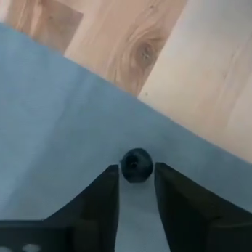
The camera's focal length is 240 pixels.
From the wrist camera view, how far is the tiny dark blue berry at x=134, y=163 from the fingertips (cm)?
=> 0.6 cm
